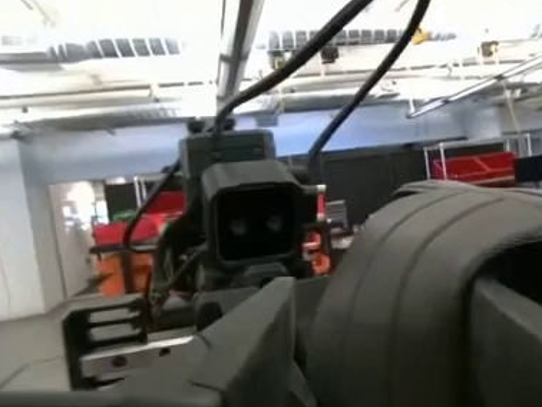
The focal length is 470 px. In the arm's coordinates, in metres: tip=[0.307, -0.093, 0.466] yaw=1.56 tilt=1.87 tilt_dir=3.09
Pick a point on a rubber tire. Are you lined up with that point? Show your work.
Rubber tire: pixel (386, 343)
Spot straight below the gripper: (377, 295)
Offset right in the image ≈ 0.001 m
Offset up in the image ≈ 0.010 m, ignoring height (the point only appears below the landing spot because of the viewpoint)
Image right, in the arm's axes = (cos(yaw), sin(yaw)) = (cos(1.56), sin(1.56)) = (0.011, 1.000)
Image up, in the arm's axes = (-sin(yaw), cos(yaw)) = (-1.000, 0.011)
Move = offset right × image right + offset up × image up = 0.001 × (0.011, 1.000) + 0.010 × (-1.000, 0.011) = (-0.010, 0.001) m
New position = tip + move = (0.307, -0.093) + (-0.010, 0.001) = (0.297, -0.092) m
Length of the move = √((-0.010)² + 0.001²) = 0.010 m
Lined up (within 0.02 m)? 0.010 < 0.02, so yes
